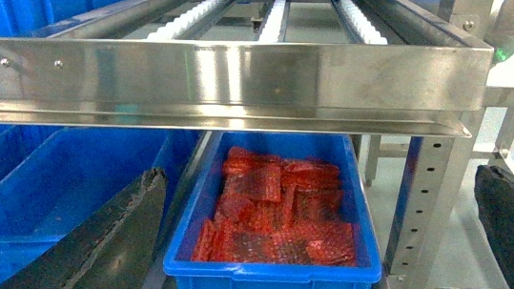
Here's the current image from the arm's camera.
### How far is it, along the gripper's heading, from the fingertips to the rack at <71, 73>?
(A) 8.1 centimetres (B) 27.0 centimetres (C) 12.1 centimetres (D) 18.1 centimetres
B

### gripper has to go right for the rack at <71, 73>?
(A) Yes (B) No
B

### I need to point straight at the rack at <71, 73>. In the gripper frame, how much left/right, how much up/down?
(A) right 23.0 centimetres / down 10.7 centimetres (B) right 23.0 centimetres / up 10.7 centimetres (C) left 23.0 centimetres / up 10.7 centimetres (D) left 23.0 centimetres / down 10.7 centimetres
D

